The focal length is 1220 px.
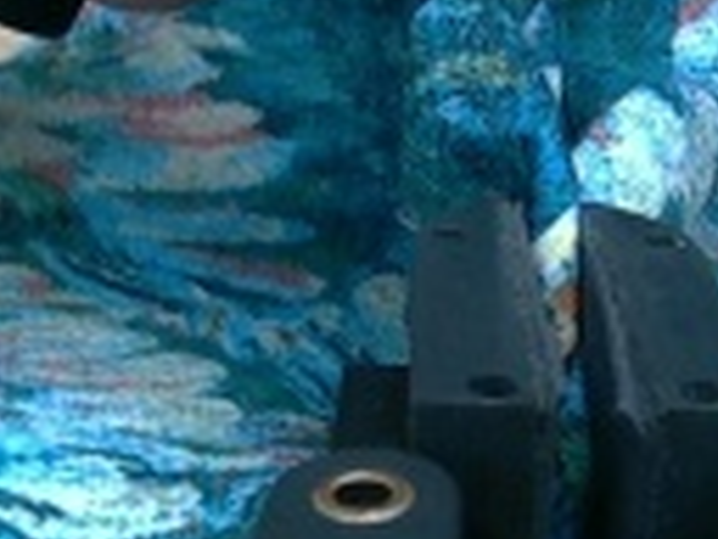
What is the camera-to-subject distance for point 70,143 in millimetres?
203

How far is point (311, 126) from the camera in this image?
0.698 feet

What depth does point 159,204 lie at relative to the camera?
197 mm

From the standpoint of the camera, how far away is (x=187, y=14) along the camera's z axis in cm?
23.0

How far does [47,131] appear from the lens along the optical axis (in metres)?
0.20

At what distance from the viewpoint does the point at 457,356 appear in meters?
0.08

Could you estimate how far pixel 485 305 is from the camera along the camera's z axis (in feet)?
0.28

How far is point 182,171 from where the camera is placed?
0.20 meters
